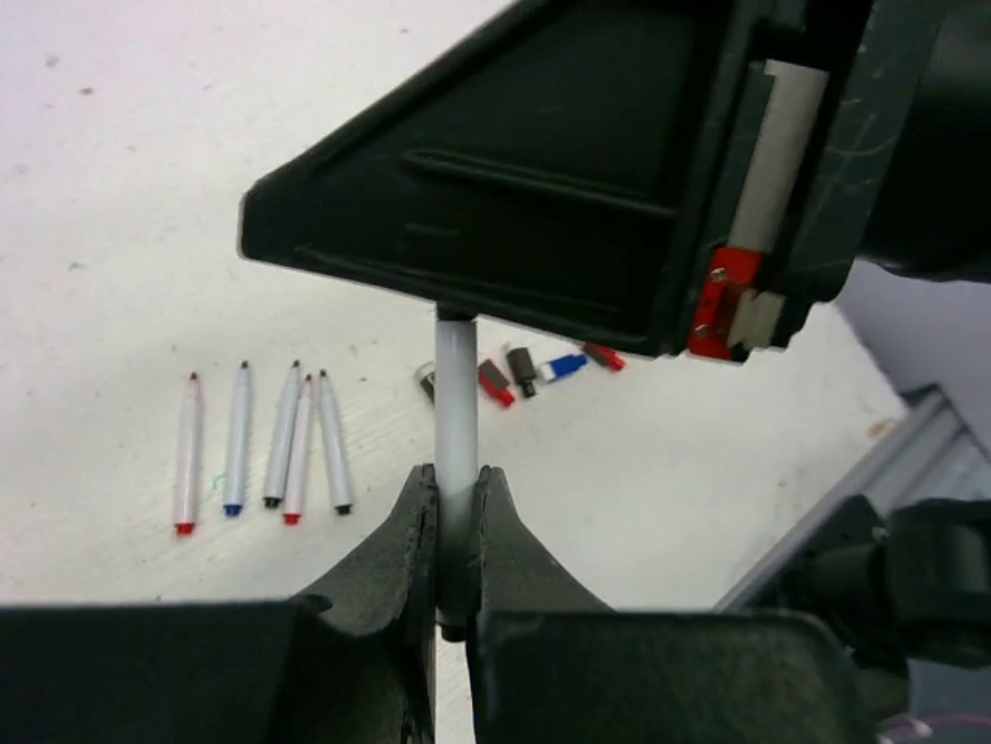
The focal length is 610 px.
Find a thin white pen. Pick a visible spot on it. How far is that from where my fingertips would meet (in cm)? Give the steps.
Where the fingertips would meet: pixel (471, 476), depth ~ 14.8 cm
Thin white pen: pixel (236, 479), depth ~ 32.2 cm
Forward = object depth - fingertip depth = 32.2 - 14.8 = 17.4 cm
Right of the fingertips ~ -13.6 cm
Down from the fingertips ~ 3.1 cm
Total distance = sqrt(forward**2 + right**2 + down**2) = sqrt(17.4**2 + (-13.6)**2 + 3.1**2) = 22.3 cm
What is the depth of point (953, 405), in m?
0.605
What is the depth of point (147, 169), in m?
0.370
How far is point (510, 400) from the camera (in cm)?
40.1
